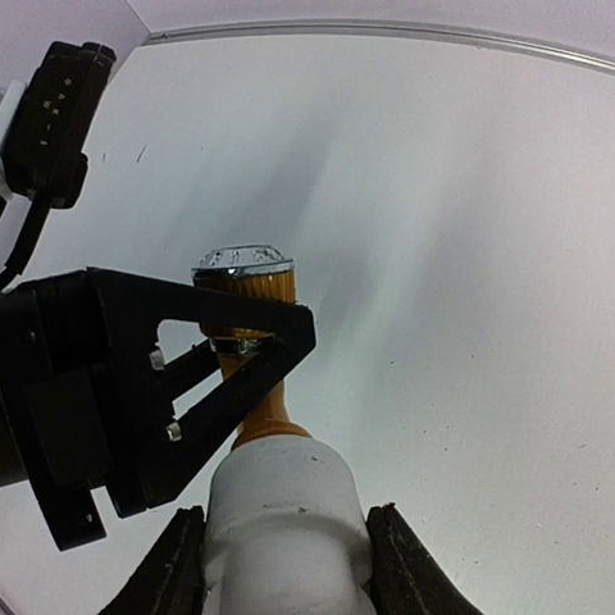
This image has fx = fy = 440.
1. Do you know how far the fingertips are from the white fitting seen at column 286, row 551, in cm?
2
